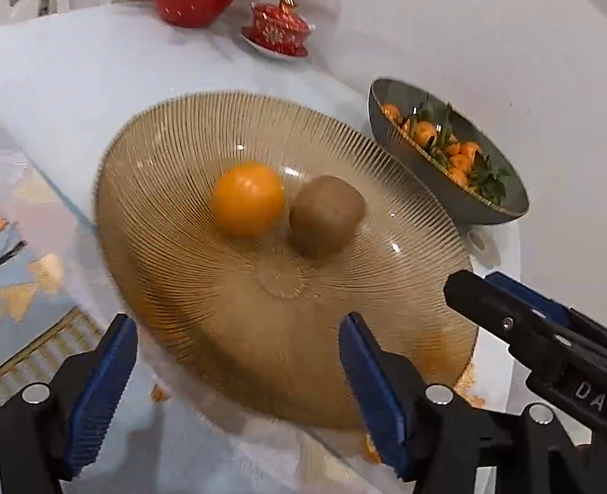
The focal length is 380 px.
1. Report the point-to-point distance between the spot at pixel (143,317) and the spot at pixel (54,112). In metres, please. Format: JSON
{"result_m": 0.263}
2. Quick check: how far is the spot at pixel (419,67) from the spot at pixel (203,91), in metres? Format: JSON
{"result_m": 0.357}
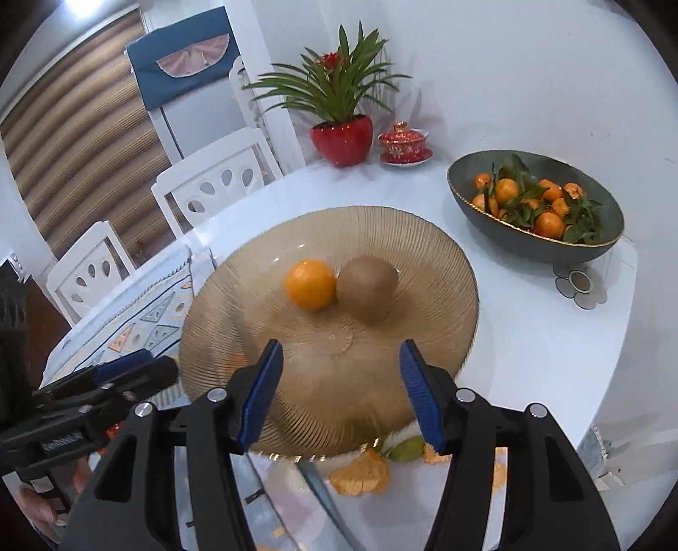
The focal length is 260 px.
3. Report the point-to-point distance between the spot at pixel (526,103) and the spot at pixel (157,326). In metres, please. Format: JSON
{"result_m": 0.696}
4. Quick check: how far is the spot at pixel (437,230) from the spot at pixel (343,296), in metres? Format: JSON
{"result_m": 0.111}
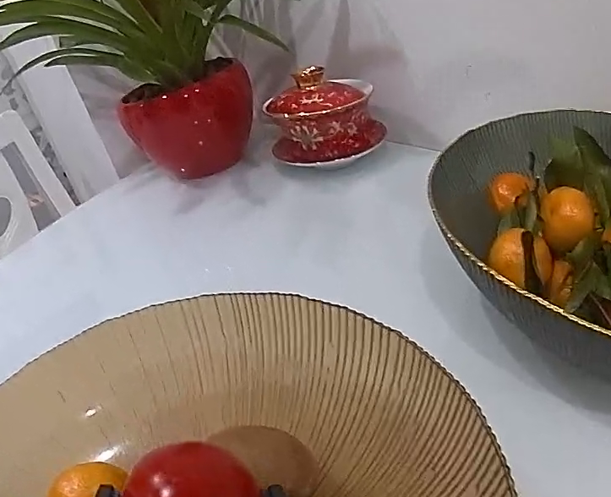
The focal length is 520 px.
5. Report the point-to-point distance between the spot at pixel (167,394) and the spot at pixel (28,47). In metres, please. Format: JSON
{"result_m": 0.617}
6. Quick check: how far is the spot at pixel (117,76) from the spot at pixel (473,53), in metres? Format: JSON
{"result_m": 0.441}
